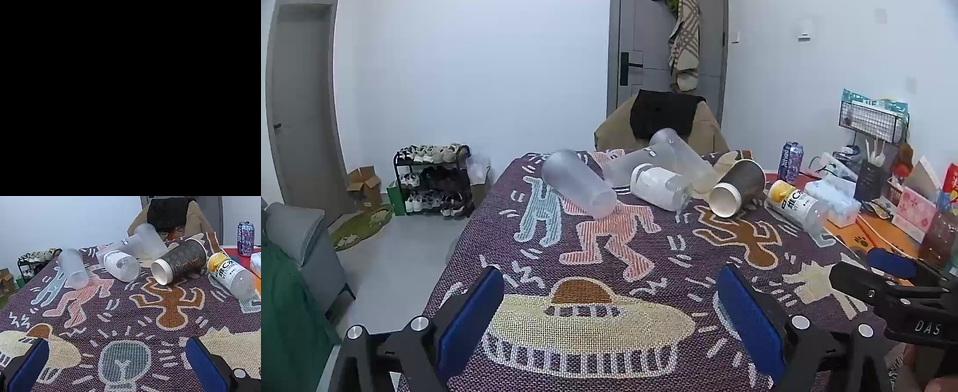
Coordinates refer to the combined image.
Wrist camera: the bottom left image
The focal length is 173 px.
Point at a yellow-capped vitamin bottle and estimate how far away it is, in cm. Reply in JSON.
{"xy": [231, 274], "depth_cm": 29.5}
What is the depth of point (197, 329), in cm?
26.7
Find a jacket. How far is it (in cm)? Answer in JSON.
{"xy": [168, 213], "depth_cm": 98.2}
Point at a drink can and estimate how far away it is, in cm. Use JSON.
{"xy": [245, 238], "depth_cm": 43.7}
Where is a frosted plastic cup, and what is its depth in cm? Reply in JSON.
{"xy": [73, 268], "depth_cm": 47.6}
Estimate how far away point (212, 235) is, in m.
0.557
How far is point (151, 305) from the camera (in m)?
0.349
